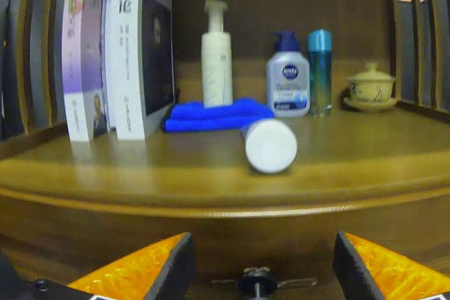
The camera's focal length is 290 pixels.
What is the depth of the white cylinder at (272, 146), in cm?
19.7
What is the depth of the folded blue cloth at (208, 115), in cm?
35.6
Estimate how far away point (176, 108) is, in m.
0.342
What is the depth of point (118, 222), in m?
0.158
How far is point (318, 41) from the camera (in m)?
0.394
